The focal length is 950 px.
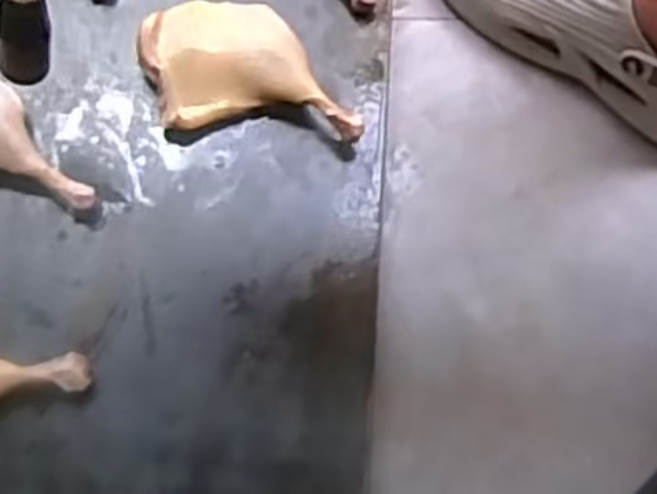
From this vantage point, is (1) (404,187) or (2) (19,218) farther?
(1) (404,187)

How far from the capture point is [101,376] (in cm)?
58.6

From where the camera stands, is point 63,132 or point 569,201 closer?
point 63,132

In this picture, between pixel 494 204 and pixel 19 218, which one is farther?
pixel 494 204

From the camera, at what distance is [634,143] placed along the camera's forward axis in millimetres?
730

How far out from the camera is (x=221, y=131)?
638 millimetres

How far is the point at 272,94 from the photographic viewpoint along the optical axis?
2.046 ft

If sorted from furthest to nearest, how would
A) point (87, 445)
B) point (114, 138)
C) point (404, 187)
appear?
point (404, 187), point (114, 138), point (87, 445)

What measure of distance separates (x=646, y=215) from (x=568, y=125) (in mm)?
88

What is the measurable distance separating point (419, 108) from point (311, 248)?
16.0 centimetres

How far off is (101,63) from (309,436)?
0.290 m

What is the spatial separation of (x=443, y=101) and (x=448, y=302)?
0.155 metres

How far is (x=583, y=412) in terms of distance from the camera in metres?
0.656

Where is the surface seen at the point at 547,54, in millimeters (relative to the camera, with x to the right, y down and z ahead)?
(164, -145, 729)

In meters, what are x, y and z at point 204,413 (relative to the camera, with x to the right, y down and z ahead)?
(-0.078, 0.104, 0.584)

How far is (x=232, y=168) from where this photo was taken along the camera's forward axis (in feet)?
2.082

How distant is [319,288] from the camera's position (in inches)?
24.42

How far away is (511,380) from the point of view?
26.15 inches

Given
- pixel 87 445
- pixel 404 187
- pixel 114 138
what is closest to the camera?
pixel 87 445

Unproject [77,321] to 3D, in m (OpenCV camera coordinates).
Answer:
(-0.159, 0.047, 0.591)

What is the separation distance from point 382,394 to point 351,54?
0.236 meters

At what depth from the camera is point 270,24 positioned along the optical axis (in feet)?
2.090
